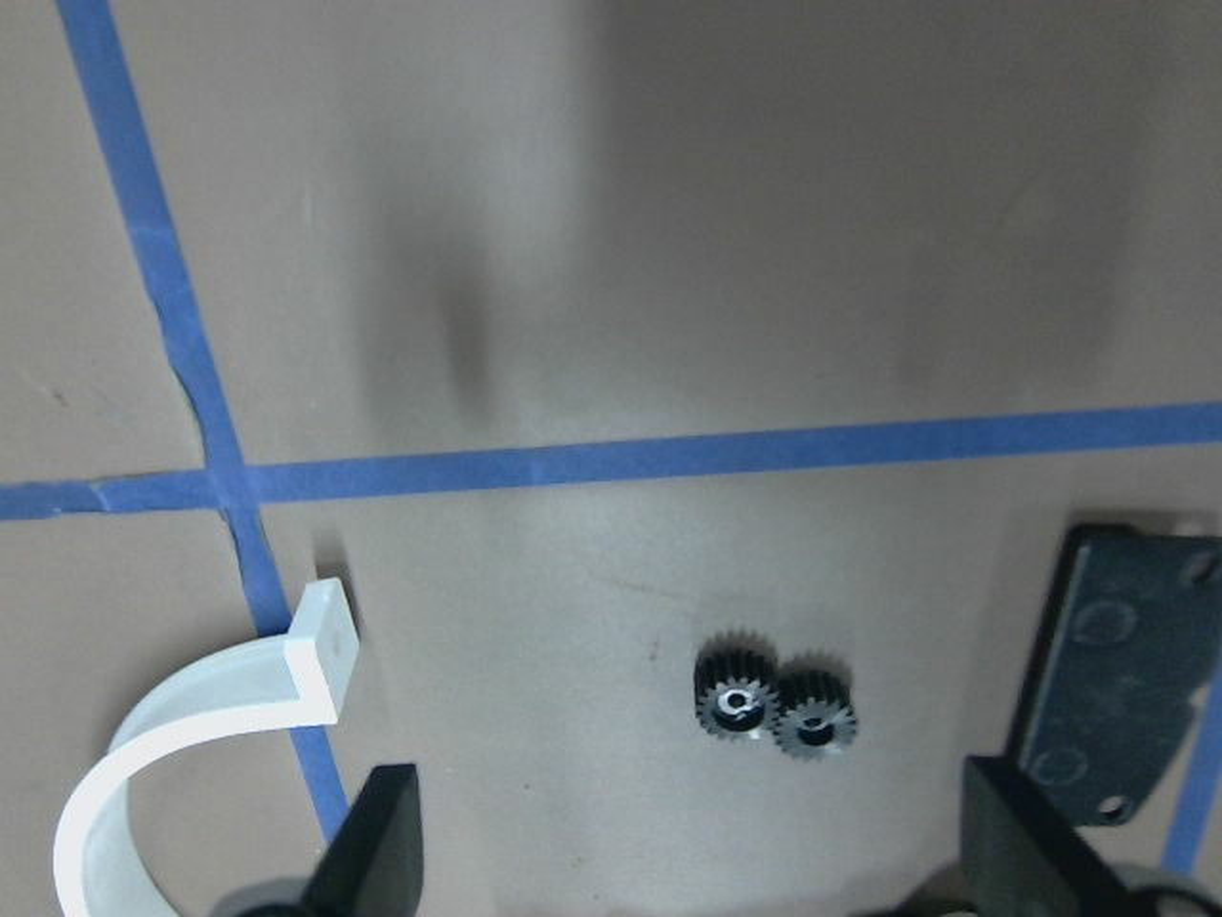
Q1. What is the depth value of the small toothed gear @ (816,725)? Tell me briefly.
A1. It's about 0.226 m away.

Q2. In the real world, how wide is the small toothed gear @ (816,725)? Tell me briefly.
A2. About 0.019 m across.

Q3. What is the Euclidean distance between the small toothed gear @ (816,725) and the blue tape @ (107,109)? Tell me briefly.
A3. Close to 0.208 m.

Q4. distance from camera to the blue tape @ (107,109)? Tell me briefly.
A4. 0.169 m, roughly.

